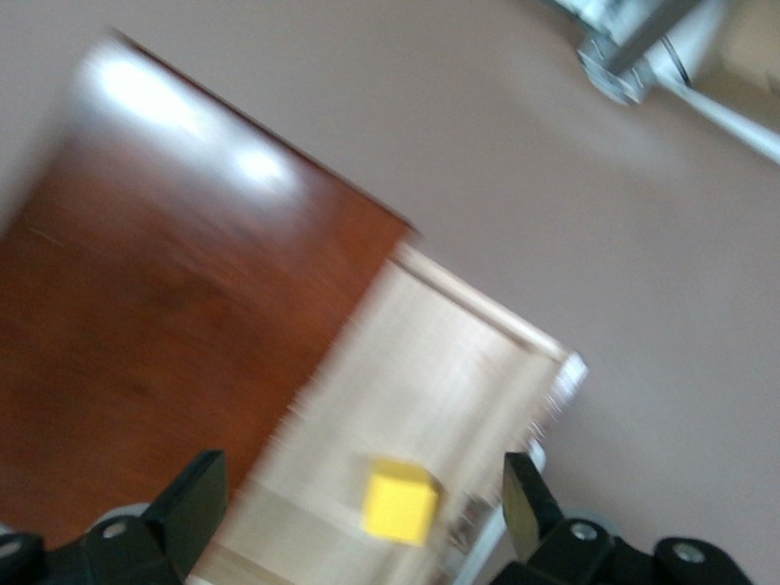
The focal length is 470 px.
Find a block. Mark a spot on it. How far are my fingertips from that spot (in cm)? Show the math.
Where the fingertips would meet: at (364, 476), depth ≈ 16.4 cm
Block: at (402, 496), depth ≈ 41.3 cm
Forward = object depth - fingertip depth = 41.3 - 16.4 = 24.9 cm
Right of the fingertips ≈ 1.8 cm
Down from the fingertips ≈ 11.2 cm
Straight-line distance = sqrt(forward^2 + right^2 + down^2) = sqrt(24.9^2 + 1.8^2 + 11.2^2) = 27.4 cm
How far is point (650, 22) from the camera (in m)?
0.50
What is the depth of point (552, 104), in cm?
55.7
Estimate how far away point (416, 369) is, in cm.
46.4
